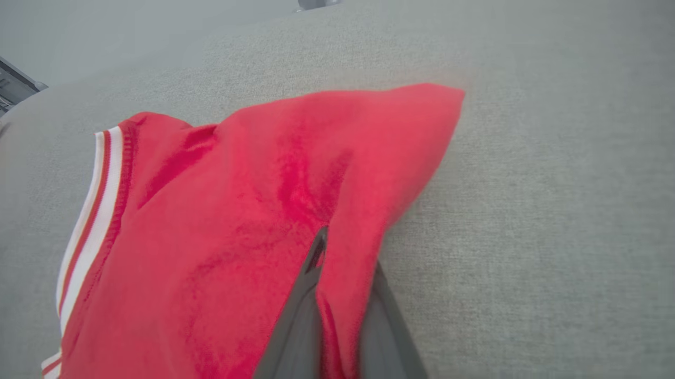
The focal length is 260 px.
closer to viewer the spot at pixel 547,359 vs the spot at pixel 104,98 - The spot at pixel 547,359.
farther one between the spot at pixel 279,78 and the spot at pixel 538,363 - The spot at pixel 279,78.
foreground pick, the spot at pixel 517,141 vs the spot at pixel 611,337 - The spot at pixel 611,337.
